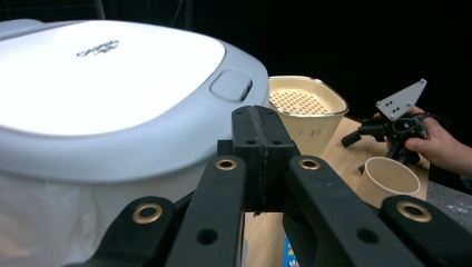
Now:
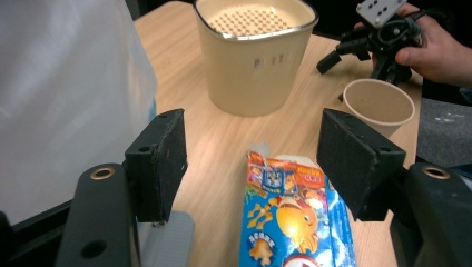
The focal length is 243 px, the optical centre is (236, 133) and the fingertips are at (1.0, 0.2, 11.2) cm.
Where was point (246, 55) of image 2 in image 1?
[293, 126]
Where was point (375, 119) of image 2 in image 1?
[390, 188]
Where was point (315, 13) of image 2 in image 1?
[346, 105]
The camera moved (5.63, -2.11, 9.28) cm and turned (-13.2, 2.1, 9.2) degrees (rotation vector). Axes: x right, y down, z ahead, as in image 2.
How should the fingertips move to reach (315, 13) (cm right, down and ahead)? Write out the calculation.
Match in image 1: (346, 105)
Lens distortion: small
Corrected for the turn = (346, 105) rotated by (13.2, -2.1, -9.2) degrees = (331, 29)
Shift in x = 331 − 315 = 16 px
Pixels from centre = 331 − 236 = 95 px
Depth = (focal length × move right − pixels from centre × move ahead) / shift = (243 × 5.63 − 95 × 9.28) / 16 = (1368.09 − 881.6) / 16 = 486.49 / 16 = 30.4 cm
Right of the camera ≈ 10.1 cm
Down from the camera ≈ -15.2 cm
Offset = (right, down, depth) − fingertips = (10.1, -15.2, 30.4) − (1.0, 0.2, 11.2) = (9.1, -15.4, 19.2) cm
Is that point where the fingertips would close? no
